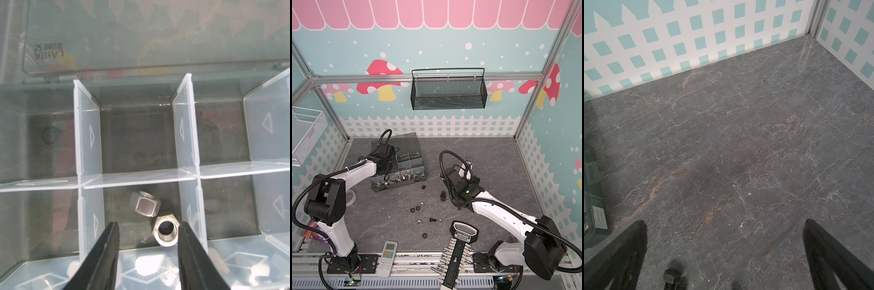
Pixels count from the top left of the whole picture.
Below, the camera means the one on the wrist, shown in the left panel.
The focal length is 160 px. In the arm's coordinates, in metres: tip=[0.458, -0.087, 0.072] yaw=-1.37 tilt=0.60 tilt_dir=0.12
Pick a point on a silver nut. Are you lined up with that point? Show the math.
Silver nut: at (165, 232)
Spot straight below the gripper: (142, 210)
Gap right in the image ≈ 0.022 m
Gap up in the image ≈ -0.019 m
Image right, in the arm's axes = (cos(yaw), sin(yaw)) = (cos(-1.37), sin(-1.37)) = (0.199, -0.980)
Image up, in the arm's axes = (-sin(yaw), cos(yaw)) = (0.980, 0.199)
Move = gap right × image right + gap up × image up = 0.022 × (0.199, -0.980) + (-0.019) × (0.980, 0.199) = (-0.014, -0.025) m
New position = tip + move = (0.458, -0.087) + (-0.014, -0.025) = (0.444, -0.112) m
Distance to move = √((-0.014)² + (-0.025)²) = 0.029 m
Lined up (within 0.02 m)? 0.029 ≥ 0.02, so no
